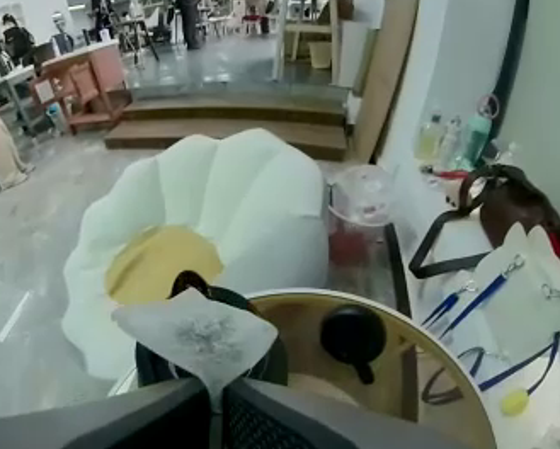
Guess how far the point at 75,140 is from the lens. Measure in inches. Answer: 76.8 in
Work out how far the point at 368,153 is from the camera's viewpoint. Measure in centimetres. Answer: 144.9 cm
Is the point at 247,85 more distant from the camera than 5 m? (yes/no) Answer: no
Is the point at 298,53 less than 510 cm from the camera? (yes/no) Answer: yes
